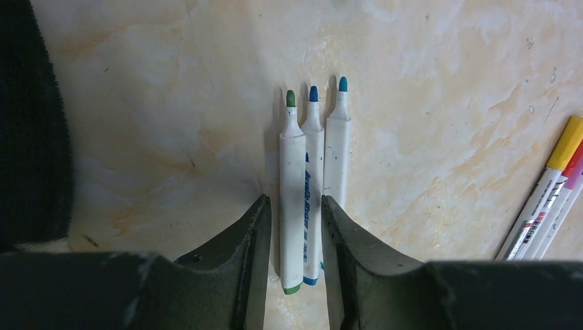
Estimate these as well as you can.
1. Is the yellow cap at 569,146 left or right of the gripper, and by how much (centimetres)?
Right: 20.2 cm.
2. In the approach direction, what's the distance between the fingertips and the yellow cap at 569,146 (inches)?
2.8 in.
